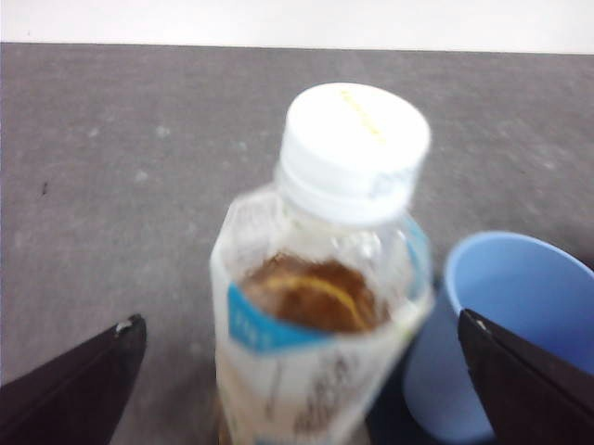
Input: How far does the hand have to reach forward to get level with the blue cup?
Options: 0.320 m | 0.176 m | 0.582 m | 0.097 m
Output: 0.097 m
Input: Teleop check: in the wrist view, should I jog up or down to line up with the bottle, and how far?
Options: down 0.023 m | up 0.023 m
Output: up 0.023 m
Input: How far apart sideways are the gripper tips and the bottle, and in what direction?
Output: right 0.003 m
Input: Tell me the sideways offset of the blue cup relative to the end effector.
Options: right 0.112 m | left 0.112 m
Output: right 0.112 m
